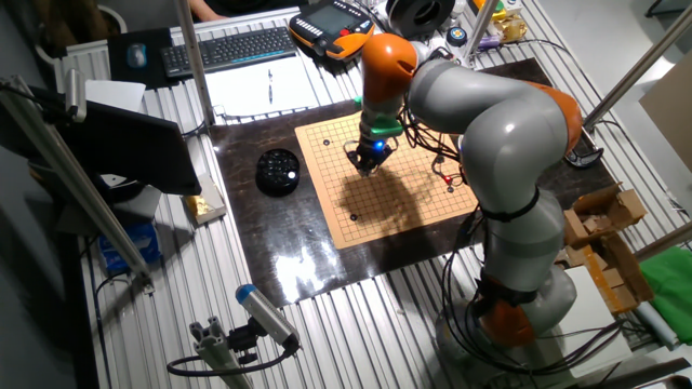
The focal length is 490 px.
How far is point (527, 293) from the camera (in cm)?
91.5
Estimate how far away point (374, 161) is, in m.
1.34
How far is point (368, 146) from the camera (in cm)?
127.4
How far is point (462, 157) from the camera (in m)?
0.82
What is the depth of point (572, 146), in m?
0.81
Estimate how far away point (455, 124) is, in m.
0.92
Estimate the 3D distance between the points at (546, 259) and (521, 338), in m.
0.17
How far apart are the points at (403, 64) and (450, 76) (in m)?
0.17
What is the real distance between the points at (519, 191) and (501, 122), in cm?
11.8
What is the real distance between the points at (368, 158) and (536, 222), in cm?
56.9
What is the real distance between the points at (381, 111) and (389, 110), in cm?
2.1
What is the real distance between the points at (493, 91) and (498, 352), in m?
0.52
